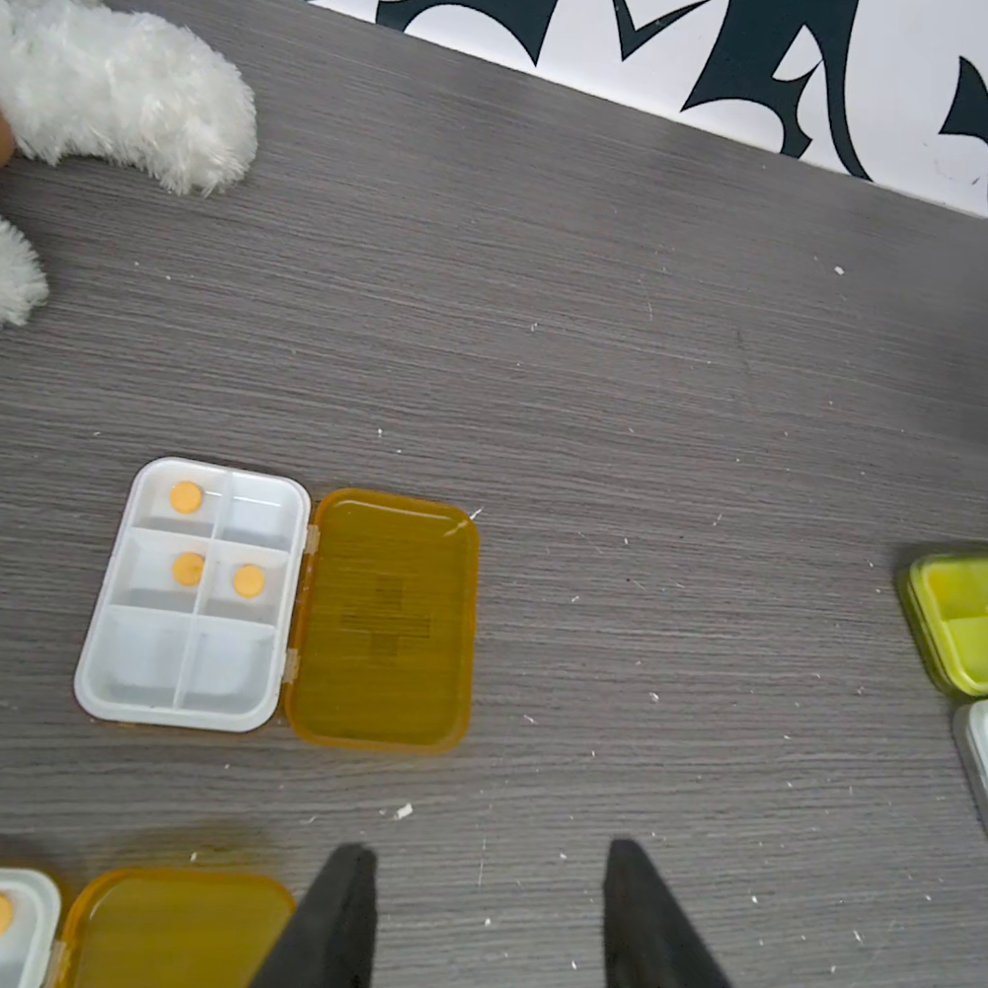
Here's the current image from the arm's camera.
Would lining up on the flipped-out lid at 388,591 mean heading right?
no
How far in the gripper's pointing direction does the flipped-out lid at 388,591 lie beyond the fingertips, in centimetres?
17.4
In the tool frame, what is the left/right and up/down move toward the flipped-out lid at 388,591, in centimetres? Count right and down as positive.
[-3.5, 6.7]
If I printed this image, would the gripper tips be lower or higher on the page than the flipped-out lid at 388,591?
lower
